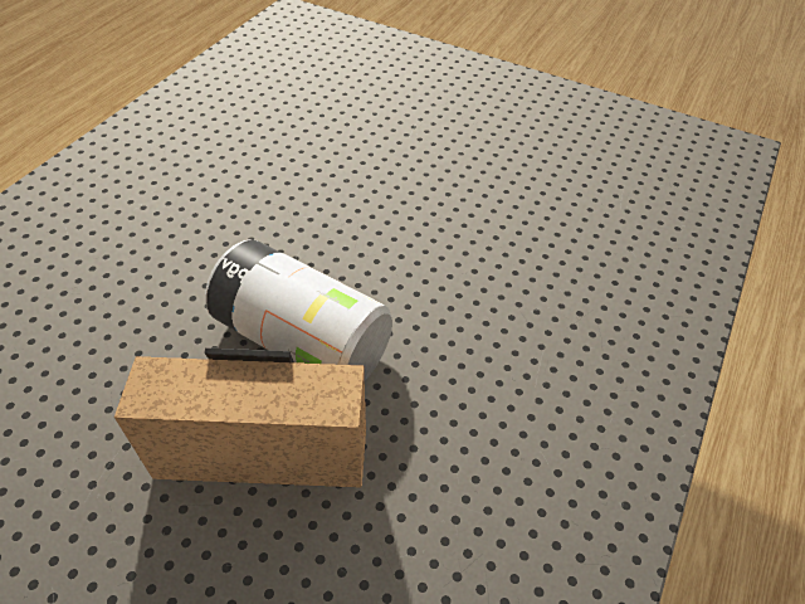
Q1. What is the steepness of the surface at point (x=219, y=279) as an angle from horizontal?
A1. About 40°.

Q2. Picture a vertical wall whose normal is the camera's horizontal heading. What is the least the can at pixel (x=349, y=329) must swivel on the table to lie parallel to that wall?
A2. About 32°.

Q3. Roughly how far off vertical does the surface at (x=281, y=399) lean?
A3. About 90°.

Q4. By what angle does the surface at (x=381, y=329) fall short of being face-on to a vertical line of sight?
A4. About 90°.

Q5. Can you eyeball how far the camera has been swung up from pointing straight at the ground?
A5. About 40°.

